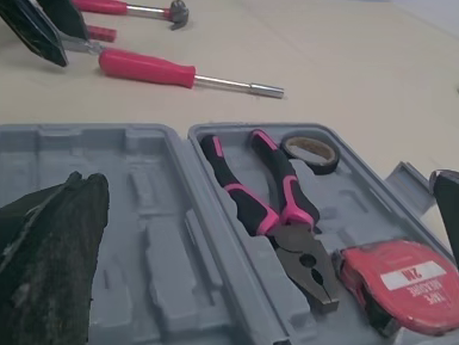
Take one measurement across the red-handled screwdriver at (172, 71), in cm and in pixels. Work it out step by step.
Actual span ≈ 17.0 cm
Opposite edges: (99, 60), (281, 88)
Apparent span = √((281 − 99)² + (88 − 60)²) = 184 px
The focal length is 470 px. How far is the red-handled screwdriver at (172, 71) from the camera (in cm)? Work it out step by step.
Depth = focal length × actual span ÷ apparent span = 470 × 17.0 ÷ 184 = 43.4 cm
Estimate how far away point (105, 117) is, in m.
0.358
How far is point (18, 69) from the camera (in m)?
0.394
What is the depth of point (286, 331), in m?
0.206
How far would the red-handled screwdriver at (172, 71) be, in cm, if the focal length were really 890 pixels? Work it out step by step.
Depth = focal length × actual span ÷ apparent span = 890 × 17.0 ÷ 184 = 82.2 cm
